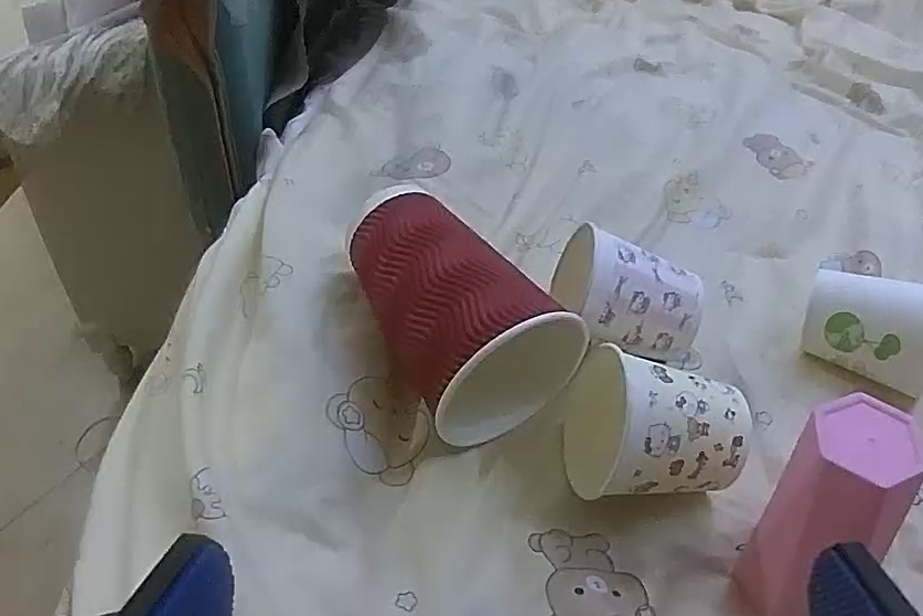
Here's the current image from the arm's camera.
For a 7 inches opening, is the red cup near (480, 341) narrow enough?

yes

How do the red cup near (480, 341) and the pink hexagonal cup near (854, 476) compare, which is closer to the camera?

I'd say the pink hexagonal cup.

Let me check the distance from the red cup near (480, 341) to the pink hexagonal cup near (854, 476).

Around 16.3 centimetres, point to point.

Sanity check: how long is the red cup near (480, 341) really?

I'd guess 13.5 centimetres.

